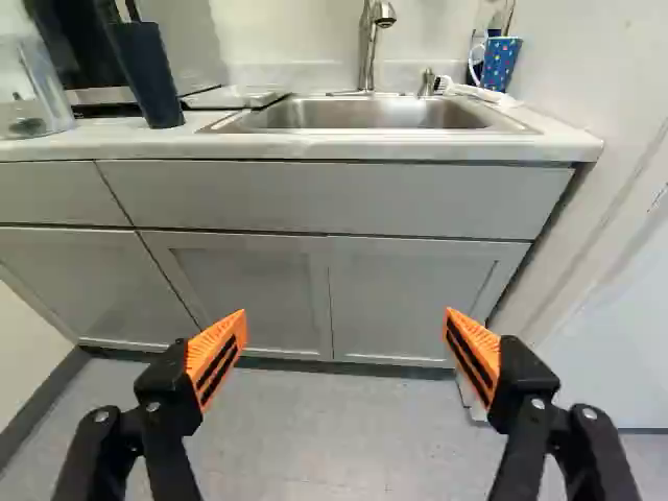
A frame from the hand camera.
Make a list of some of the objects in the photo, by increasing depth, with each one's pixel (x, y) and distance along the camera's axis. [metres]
1. black microwave: [74, 32]; 0.496 m
2. metal faucet: [376, 14]; 0.559 m
3. blue patterned cup: [500, 52]; 0.652 m
4. gray cabinet: [281, 284]; 0.674 m
5. gray cabinet: [389, 297]; 0.676 m
6. gray cabinet: [97, 287]; 0.756 m
7. stainless steel sink: [311, 114]; 0.810 m

